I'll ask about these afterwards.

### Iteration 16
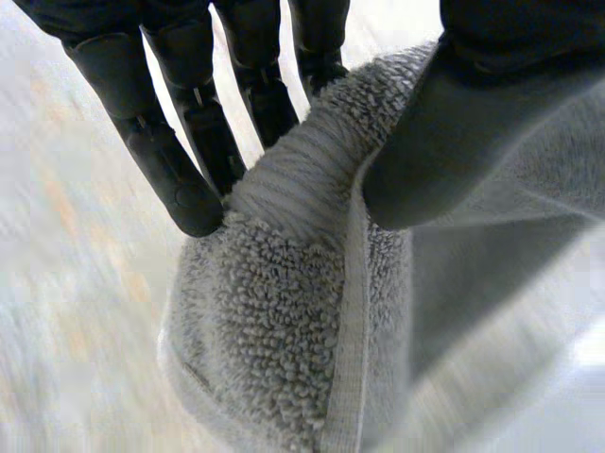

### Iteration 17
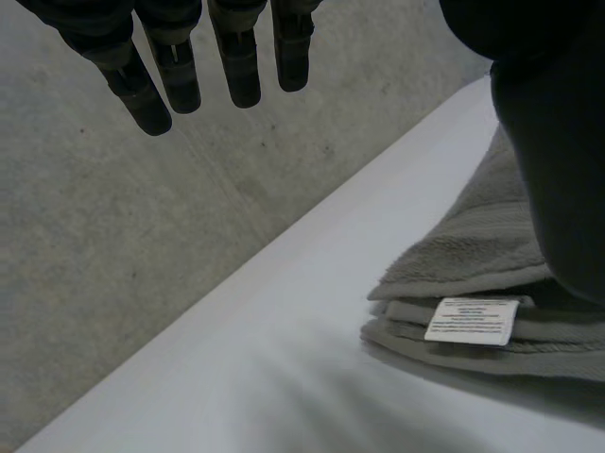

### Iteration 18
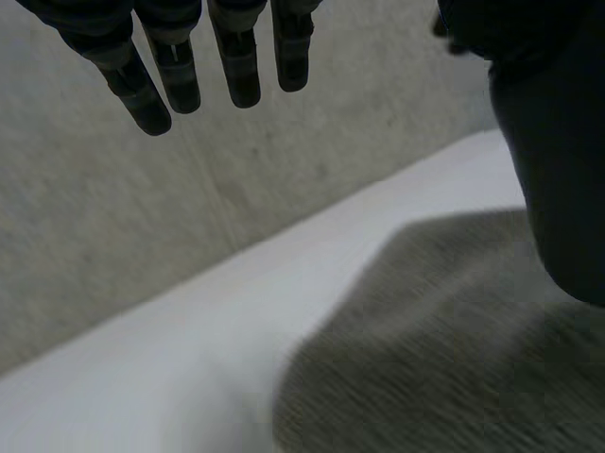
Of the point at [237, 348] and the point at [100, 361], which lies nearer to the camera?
point at [237, 348]
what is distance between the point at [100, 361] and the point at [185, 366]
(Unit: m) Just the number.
0.149
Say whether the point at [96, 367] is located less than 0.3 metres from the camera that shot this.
No.
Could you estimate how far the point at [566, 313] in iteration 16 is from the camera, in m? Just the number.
0.659
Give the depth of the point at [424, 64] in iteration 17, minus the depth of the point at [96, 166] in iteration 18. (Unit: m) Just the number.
0.322
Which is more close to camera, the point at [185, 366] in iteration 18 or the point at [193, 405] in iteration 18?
point at [193, 405] in iteration 18
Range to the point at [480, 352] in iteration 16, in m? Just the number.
0.599
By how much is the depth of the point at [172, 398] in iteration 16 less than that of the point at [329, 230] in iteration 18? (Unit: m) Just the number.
0.106
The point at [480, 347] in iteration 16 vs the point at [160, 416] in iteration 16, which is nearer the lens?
point at [160, 416] in iteration 16
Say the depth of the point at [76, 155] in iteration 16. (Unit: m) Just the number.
0.532
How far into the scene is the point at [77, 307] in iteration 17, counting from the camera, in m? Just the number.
0.543
